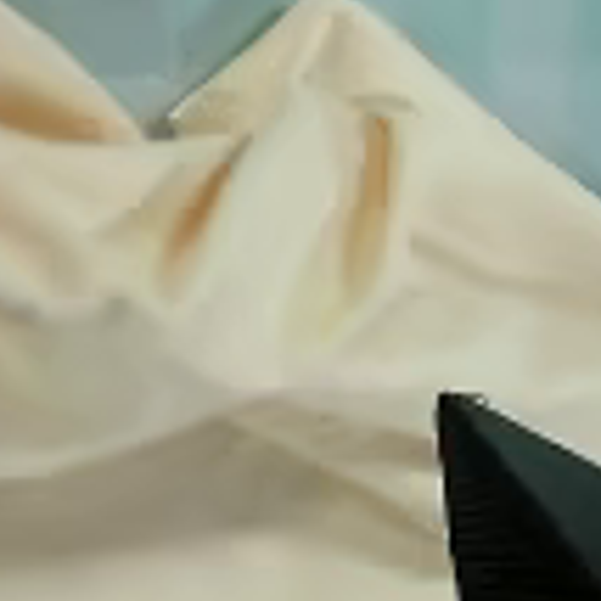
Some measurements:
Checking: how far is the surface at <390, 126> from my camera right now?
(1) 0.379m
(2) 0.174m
1
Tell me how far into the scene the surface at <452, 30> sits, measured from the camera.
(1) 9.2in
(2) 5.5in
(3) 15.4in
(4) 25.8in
3
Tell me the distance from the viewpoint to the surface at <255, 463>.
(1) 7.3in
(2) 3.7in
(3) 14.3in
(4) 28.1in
3
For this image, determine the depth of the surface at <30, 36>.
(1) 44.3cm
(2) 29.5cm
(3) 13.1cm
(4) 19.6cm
2
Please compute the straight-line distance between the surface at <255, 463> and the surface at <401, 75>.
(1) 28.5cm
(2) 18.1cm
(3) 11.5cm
3
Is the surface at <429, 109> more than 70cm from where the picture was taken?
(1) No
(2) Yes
1
